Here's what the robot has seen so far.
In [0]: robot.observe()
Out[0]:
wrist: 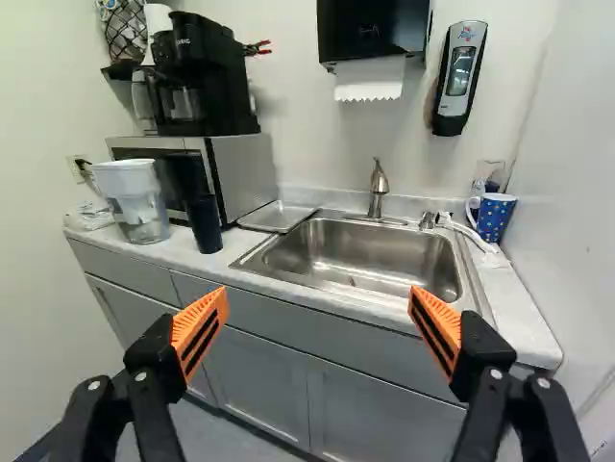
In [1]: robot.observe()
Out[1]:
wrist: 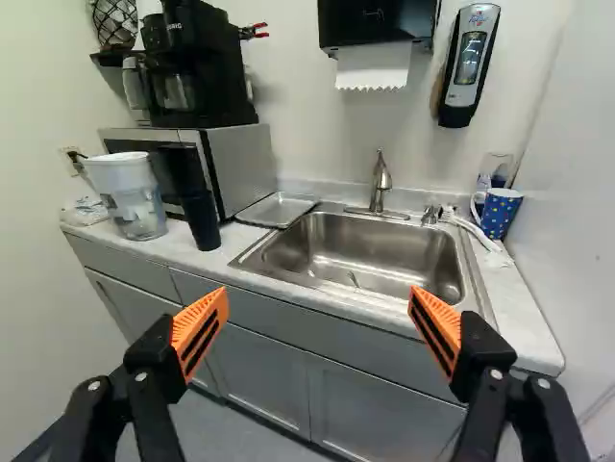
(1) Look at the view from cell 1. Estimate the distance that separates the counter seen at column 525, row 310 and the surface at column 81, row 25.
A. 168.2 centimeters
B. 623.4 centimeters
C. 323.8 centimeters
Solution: A.
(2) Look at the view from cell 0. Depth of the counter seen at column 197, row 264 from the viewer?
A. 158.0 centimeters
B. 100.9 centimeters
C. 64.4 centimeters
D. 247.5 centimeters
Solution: C.
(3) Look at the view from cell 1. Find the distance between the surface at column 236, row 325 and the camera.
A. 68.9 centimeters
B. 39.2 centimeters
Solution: A.
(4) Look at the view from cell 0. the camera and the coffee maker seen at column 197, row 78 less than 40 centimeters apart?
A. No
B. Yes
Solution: A.
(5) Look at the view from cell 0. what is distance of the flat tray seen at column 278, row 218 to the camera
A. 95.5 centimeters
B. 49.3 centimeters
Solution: A.
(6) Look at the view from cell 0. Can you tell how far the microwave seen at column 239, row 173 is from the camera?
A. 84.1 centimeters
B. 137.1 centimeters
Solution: A.
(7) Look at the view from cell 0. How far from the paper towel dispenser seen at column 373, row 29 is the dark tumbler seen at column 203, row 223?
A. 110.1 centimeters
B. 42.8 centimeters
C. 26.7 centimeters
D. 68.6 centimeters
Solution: D.
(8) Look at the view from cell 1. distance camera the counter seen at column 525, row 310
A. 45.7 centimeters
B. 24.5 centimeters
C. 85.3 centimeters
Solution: A.
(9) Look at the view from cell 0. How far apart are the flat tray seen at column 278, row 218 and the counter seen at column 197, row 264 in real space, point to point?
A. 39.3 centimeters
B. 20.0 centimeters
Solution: A.
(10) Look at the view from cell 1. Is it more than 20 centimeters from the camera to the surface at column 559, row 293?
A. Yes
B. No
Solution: A.
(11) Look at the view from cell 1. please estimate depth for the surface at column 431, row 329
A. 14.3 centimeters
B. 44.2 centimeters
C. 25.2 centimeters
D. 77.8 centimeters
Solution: A.
